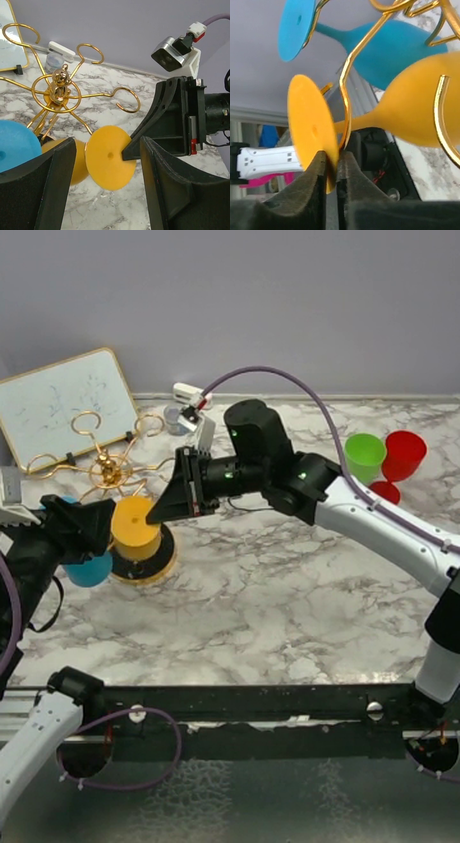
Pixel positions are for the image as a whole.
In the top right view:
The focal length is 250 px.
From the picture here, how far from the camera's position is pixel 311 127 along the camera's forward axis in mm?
155

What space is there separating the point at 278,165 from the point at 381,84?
0.955 ft

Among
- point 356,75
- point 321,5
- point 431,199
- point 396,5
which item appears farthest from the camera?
point 356,75

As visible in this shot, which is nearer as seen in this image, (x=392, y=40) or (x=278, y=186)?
(x=392, y=40)

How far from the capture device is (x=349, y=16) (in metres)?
0.563

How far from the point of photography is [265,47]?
57.2cm

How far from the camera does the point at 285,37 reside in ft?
0.755

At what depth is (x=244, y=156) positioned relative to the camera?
0.506 metres

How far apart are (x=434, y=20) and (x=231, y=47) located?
423 mm

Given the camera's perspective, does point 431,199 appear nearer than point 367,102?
Yes

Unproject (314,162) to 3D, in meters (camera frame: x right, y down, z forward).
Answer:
(-0.015, 0.022, 0.117)

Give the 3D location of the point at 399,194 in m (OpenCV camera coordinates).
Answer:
(0.105, 0.152, 0.473)

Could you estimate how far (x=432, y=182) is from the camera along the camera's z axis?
0.426 meters

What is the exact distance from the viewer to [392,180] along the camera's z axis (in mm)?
492

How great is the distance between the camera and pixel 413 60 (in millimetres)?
260

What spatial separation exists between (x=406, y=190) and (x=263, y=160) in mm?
283
